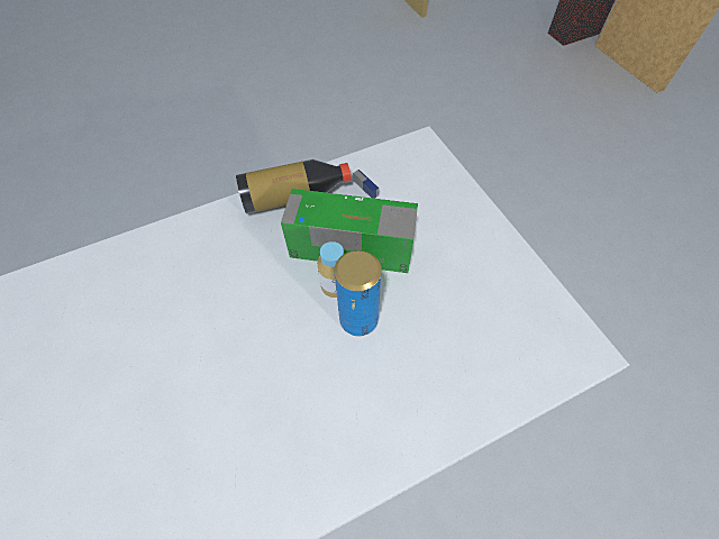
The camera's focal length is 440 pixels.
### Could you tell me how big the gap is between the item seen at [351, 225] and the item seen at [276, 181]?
2.9 centimetres

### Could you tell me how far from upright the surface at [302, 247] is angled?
0 degrees

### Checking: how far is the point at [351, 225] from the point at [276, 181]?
15.6 centimetres

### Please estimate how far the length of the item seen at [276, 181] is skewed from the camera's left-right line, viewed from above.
16 degrees

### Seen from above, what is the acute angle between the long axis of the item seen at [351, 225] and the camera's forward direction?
80 degrees

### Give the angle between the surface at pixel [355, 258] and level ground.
1 degree

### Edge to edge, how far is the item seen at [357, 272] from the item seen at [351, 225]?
5.7 centimetres

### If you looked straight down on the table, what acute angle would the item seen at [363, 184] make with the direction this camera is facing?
37 degrees

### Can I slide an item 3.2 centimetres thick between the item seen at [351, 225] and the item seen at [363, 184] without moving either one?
yep

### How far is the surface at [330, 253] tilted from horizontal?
0 degrees

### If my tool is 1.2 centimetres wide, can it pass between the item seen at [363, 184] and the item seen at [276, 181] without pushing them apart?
nope

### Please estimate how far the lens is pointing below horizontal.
58 degrees

